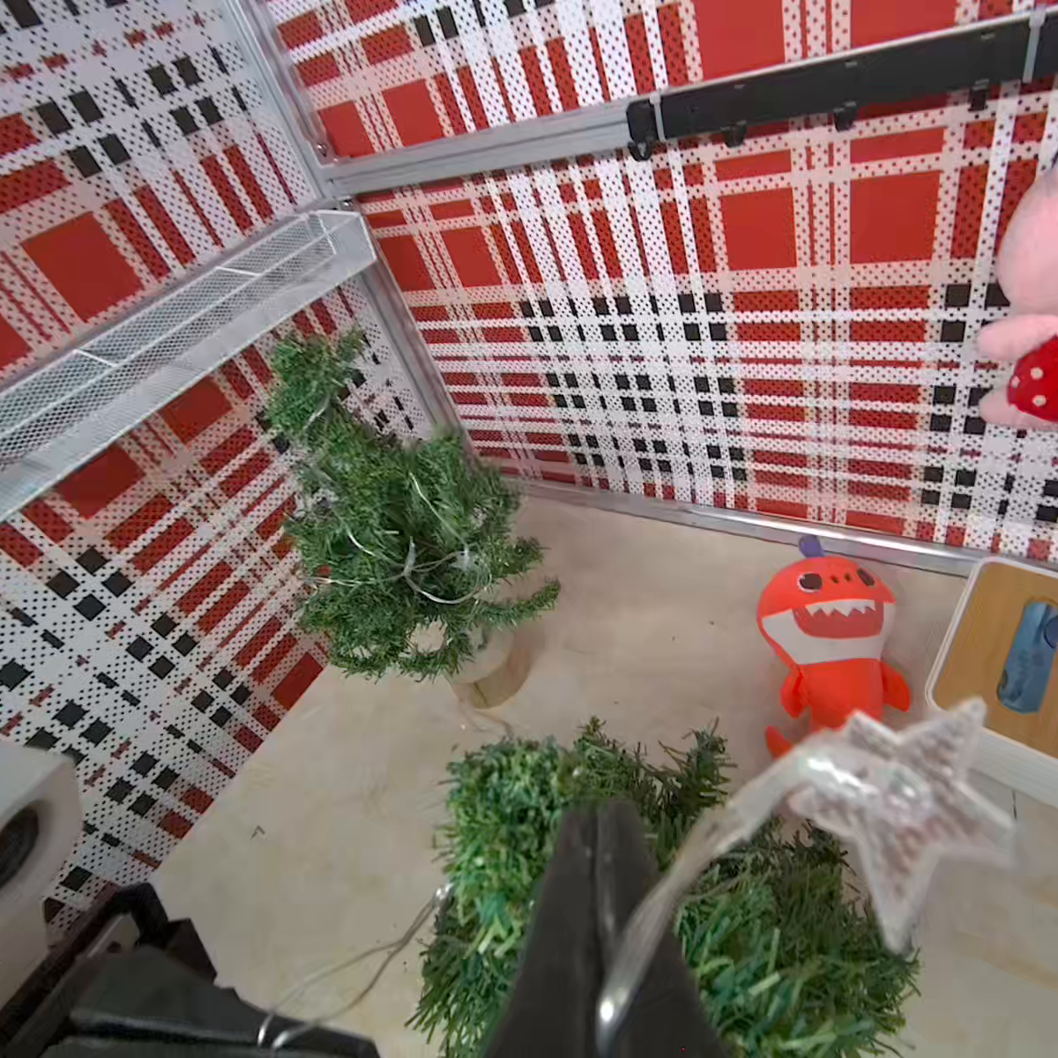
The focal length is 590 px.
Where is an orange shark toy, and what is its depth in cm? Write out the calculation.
Position in the image: (824, 607)
Edges: (770, 642), (891, 619)
Span in pixels = √((891 − 770)² + (642 − 619)²) = 123 px
True span ≈ 11.2 cm
Depth = focal length × true span / span in pixels = 590 × 11.2 / 123 = 53.7 cm
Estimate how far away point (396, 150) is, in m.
0.681
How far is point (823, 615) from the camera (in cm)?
54.7
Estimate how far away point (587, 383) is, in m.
0.806
